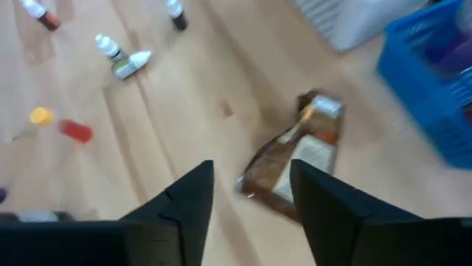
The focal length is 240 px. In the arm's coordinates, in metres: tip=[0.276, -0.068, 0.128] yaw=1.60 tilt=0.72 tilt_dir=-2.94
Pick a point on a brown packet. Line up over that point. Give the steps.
Brown packet: pixel (307, 143)
Spot straight below the gripper: (265, 196)
Gap right in the image ≈ 0.040 m
Gap up in the image ≈ 0.044 m
Image right, in the arm's axes = (cos(yaw), sin(yaw)) = (cos(1.60), sin(1.60)) = (-0.029, 1.000)
Image up, in the arm's axes = (-sin(yaw), cos(yaw)) = (-1.000, -0.029)
Move = gap right × image right + gap up × image up = 0.040 × (-0.029, 1.000) + 0.044 × (-1.000, -0.029) = (-0.045, 0.039) m
New position = tip + move = (0.276, -0.068) + (-0.045, 0.039) = (0.231, -0.029) m
Distance to move = √((-0.045)² + 0.039²) = 0.060 m
Lined up to begin with (within 0.02 m)? 0.060 ≥ 0.02, so no
